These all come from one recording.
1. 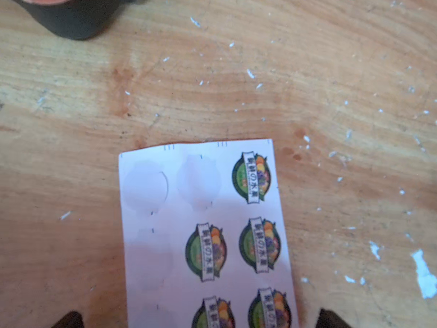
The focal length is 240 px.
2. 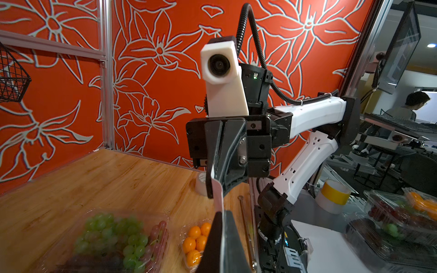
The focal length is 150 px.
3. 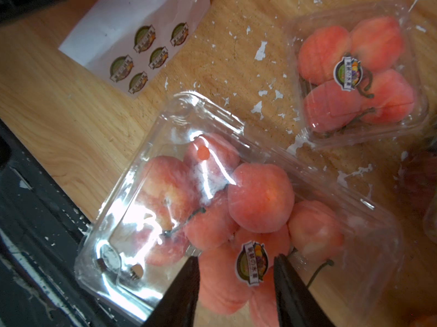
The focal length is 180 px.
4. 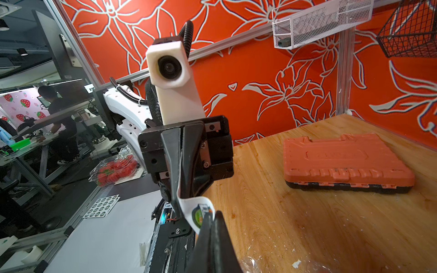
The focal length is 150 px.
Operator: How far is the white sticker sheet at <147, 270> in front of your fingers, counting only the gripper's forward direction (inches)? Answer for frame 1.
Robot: 0.7
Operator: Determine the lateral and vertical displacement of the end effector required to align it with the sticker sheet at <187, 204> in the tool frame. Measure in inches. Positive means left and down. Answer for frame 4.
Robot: (+0.7, -0.2)
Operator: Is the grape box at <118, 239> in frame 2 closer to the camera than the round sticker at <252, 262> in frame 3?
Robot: no
